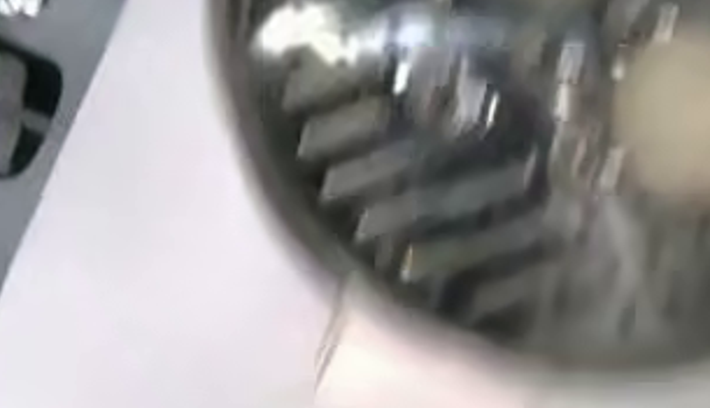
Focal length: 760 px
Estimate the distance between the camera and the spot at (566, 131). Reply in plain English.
Looks like 35.4cm.
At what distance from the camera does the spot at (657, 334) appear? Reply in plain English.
Its depth is about 29.9cm.
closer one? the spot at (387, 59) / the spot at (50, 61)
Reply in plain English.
The spot at (387, 59) is closer to the camera.
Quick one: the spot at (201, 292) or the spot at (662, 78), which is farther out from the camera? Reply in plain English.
I think the spot at (201, 292).
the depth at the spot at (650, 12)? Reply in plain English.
I'd say 36.5cm.
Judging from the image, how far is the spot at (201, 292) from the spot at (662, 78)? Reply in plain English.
Roughly 29.8cm in a straight line.
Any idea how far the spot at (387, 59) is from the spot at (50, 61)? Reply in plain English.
~81.1cm
